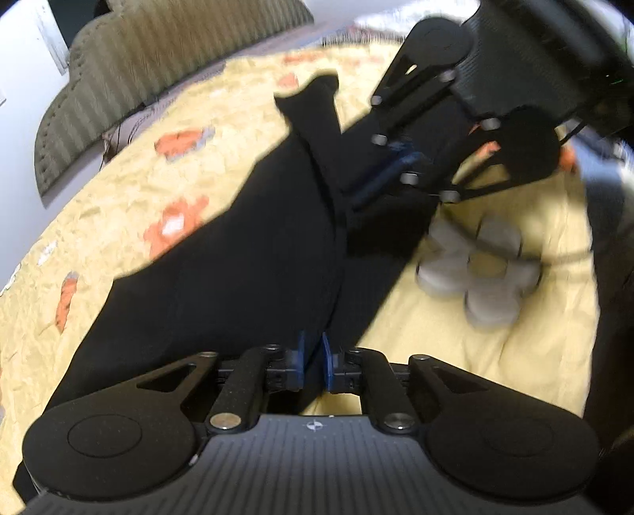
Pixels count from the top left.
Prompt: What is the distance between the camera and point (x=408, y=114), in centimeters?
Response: It's roughly 15.3 cm from the lens.

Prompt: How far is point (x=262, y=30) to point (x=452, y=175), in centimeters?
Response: Around 201.6 cm.

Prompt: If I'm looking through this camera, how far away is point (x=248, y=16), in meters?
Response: It's roughly 1.311 m from the lens.

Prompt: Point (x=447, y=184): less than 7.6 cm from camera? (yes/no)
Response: no

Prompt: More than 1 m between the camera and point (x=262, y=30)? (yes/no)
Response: yes

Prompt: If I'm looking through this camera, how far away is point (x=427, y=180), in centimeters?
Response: Estimated at 15.7 cm.

